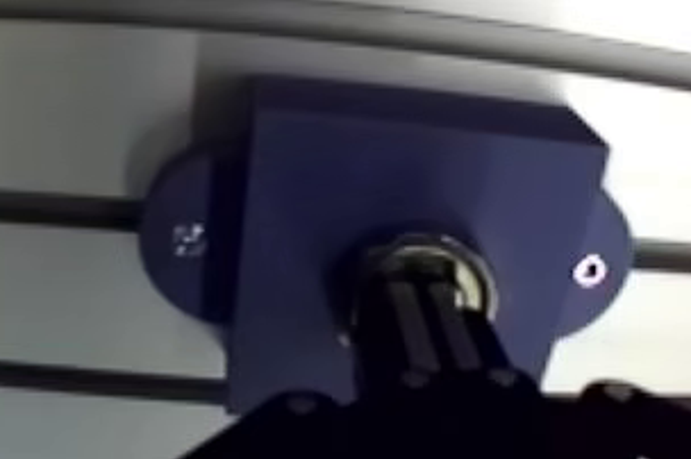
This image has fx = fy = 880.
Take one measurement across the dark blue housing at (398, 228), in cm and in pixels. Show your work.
True span ~ 11.3 cm
Endpoints: (142, 254), (617, 207)
Span in pixels = sqrt((617 - 142)**2 + (254 - 207)**2) = 477 px
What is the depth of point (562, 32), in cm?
18.9
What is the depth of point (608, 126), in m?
0.20
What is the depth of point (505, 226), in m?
0.18
